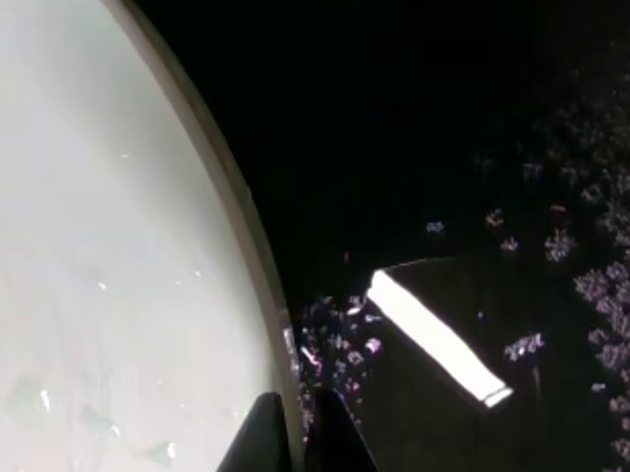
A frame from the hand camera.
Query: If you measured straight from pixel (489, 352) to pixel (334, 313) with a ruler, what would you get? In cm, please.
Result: 2.8 cm
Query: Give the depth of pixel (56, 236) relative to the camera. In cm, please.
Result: 12.2 cm
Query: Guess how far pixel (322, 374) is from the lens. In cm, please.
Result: 12.7 cm
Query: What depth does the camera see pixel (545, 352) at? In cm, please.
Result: 11.6 cm
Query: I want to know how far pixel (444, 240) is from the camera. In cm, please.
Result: 11.1 cm
